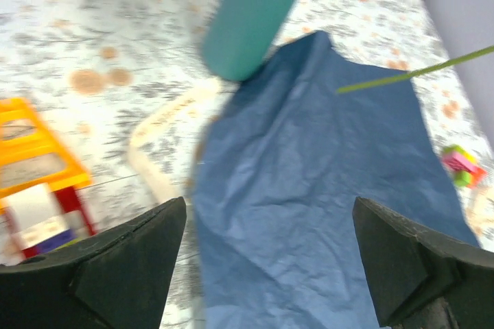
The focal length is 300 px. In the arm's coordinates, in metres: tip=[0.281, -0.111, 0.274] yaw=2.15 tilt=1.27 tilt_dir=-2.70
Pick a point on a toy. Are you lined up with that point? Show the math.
Toy: at (33, 202)
Where the gripper would land if it went straight down: (188, 249)
Gap right in the picture ~ -0.154 m
Gap up in the picture ~ 0.029 m
Picture right, in the arm's axes = (cos(yaw), sin(yaw)) = (cos(2.15), sin(2.15)) = (-0.547, 0.837)
Picture up, in the arm's axes = (-sin(yaw), cos(yaw)) = (-0.837, -0.547)
Move = gap right * picture right + gap up * picture up = -0.154 * (-0.547, 0.837) + 0.029 * (-0.837, -0.547) = (0.060, -0.145) m
Target = tip + move = (0.281, -0.111) + (0.060, -0.145) = (0.341, -0.256) m
Length of the move = sqrt(0.060**2 + (-0.145)**2) = 0.157 m
Lined up (within 0.02 m)? 0.157 >= 0.02, so no
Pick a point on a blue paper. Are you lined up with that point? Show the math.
Blue paper: at (310, 147)
Where the gripper would land if it went straight down: (188, 249)
Gap right in the picture ~ 0.177 m
Gap up in the picture ~ 0.171 m
Picture right, in the arm's axes = (cos(yaw), sin(yaw)) = (cos(2.15), sin(2.15)) = (-0.547, 0.837)
Picture up, in the arm's axes = (-sin(yaw), cos(yaw)) = (-0.837, -0.547)
Move = gap right * picture right + gap up * picture up = 0.177 * (-0.547, 0.837) + 0.171 * (-0.837, -0.547) = (-0.240, 0.055) m
Target = tip + move = (0.281, -0.111) + (-0.240, 0.055) = (0.041, -0.056) m
Length of the move = sqrt((-0.240)**2 + 0.055**2) = 0.246 m
Lined up (within 0.02 m)? 0.246 >= 0.02, so no
